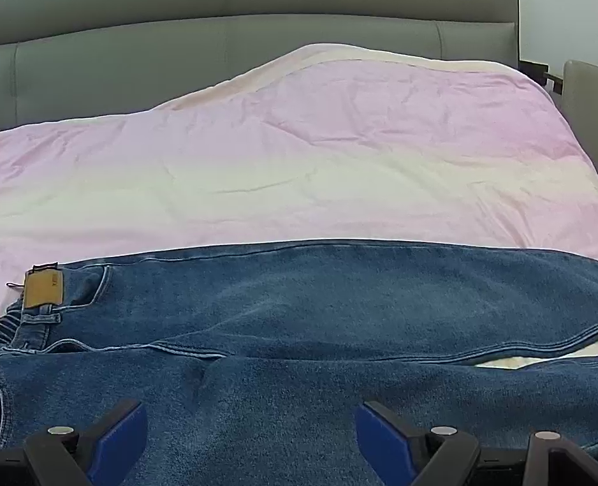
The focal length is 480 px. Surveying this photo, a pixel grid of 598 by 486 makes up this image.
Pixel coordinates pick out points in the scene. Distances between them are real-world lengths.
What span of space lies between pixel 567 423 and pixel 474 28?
1325 millimetres

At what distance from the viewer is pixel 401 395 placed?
36.0cm

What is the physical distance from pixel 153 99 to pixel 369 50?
61.1 centimetres

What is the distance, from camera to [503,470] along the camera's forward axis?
0.277 feet

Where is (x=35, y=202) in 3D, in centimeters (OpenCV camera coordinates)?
(-45.3, -8.0, 72.2)

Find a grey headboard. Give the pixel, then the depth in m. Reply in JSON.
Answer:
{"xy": [224, 10], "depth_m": 1.250}

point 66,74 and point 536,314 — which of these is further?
point 66,74

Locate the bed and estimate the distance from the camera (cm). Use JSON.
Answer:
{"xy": [250, 169], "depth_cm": 82.9}

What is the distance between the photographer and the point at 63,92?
1.215 metres

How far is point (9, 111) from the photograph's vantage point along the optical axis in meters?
1.214

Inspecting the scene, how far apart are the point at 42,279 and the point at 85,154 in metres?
0.436

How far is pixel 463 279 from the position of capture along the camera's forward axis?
0.569m

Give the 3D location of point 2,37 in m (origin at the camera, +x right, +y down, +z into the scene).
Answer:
(-0.917, -0.685, 1.175)

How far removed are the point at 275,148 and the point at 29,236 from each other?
48.8 cm

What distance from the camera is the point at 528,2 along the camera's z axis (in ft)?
4.557

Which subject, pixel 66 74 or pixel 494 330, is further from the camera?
pixel 66 74

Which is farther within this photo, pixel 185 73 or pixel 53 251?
pixel 185 73

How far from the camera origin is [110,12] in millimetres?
1204

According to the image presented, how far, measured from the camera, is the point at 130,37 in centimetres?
122.0
